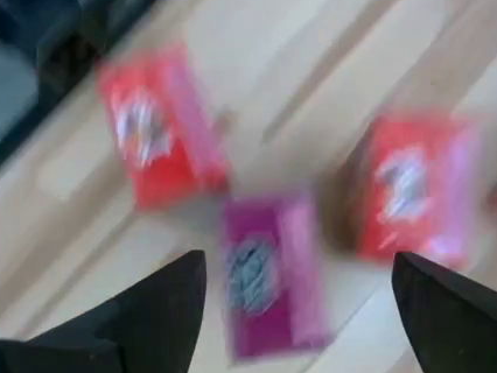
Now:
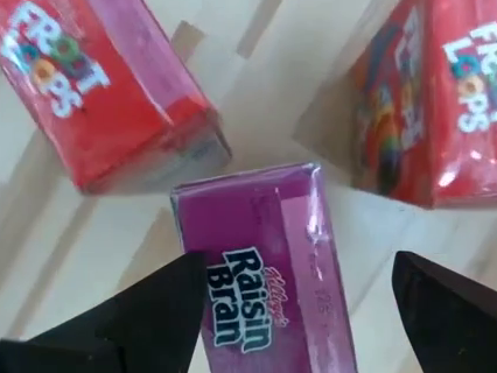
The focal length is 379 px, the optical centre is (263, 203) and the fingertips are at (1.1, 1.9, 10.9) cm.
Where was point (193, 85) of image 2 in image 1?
[221, 158]
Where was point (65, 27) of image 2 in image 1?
[154, 112]
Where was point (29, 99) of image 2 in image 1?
[123, 151]
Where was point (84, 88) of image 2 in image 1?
[155, 151]
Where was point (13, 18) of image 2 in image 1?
[128, 99]
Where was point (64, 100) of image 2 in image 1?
[143, 156]
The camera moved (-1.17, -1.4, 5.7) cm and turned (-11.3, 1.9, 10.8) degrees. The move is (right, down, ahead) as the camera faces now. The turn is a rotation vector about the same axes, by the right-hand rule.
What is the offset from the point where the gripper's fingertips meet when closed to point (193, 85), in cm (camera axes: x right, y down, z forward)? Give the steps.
Match in image 1: (221, 158)
Lens distortion: small
With the camera's turn undone = (221, 158) rotated by (11.3, -1.9, -10.8) degrees = (191, 90)
Shift in y = 90 − 85 = 5 px, too small to triangulate
Depth ≈ 10.2 cm
Right of the camera = (x − centre x) × depth / focal length = (193 − 263) × 10.2 / 379 = -1.9 cm
Down from the camera = (y − centre y) × depth / focal length = (85 − 203) × 10.2 / 379 = -3.2 cm
Offset = (right, down, depth) − fingertips = (-1.9, -3.2, 10.2) − (1.1, 1.9, 10.9) = (-3.0, -5.1, -0.7) cm
Would the fingertips close on that exact spot? no
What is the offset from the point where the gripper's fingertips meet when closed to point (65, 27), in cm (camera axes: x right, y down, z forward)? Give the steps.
Match in image 1: (154, 112)
Lens distortion: small
With the camera's turn undone = (154, 112) rotated by (11.3, -1.9, -10.8) degrees = (109, 53)
Shift in x = 109 − 65 = 44 px
Pixels from centre = 109 − 263 = -154 px
Depth = (focal length × move right − pixels from centre × move ahead) / shift = (379 × (-1.17) − (-154) × 5.7) / 44 = (-443.43 − (-877.8)) / 44 = 434.37 / 44 = 9.9 cm
Right of the camera = (x − centre x) × depth / focal length = (65 − 263) × 9.9 / 379 = -5.2 cm
Down from the camera = (y − centre y) × depth / focal length = (27 − 203) × 9.9 / 379 = -4.6 cm
Offset = (right, down, depth) − fingertips = (-5.2, -4.6, 9.9) − (1.1, 1.9, 10.9) = (-6.3, -6.5, -1.0) cm
Would the fingertips close on that exact spot? no
